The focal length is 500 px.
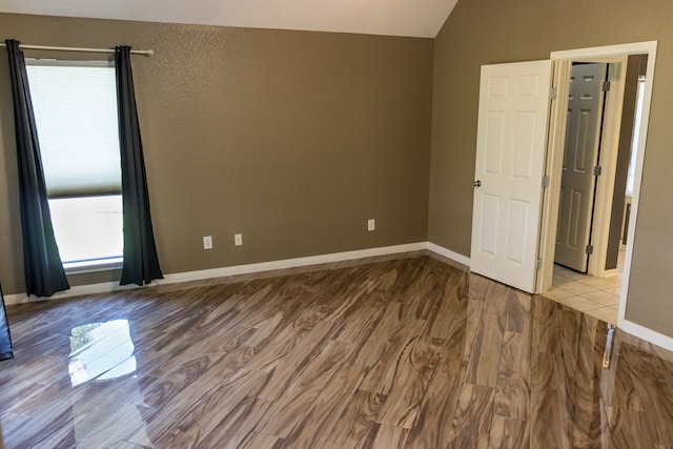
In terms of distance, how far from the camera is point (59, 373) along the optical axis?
307 cm

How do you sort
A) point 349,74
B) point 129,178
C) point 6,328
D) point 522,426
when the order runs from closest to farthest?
point 522,426 → point 6,328 → point 129,178 → point 349,74

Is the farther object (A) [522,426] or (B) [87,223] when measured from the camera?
(B) [87,223]

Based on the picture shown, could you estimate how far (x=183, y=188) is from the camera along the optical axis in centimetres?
448

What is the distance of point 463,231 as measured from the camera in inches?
202

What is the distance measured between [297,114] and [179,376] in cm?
268

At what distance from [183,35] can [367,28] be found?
1.70 meters

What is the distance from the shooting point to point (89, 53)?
398 cm

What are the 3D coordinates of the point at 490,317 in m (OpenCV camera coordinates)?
(1.18, 0.71, 3.87)

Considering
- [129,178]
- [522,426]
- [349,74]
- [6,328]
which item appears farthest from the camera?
[349,74]

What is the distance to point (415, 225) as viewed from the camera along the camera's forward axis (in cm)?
561

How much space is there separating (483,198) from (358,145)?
133 cm

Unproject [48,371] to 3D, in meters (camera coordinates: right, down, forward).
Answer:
(-1.77, 0.90, 3.10)

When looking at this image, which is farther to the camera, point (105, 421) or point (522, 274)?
point (522, 274)

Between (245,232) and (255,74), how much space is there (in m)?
1.47

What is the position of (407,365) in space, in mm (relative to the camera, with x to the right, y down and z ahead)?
(441, 876, 3141)

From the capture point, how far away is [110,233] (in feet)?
14.4

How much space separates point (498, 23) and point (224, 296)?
334 cm

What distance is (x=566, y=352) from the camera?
10.8 feet

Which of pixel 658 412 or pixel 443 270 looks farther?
pixel 443 270

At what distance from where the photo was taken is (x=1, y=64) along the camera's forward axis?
3740 millimetres

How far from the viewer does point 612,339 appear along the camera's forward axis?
3.46m

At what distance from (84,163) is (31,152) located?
0.41 meters
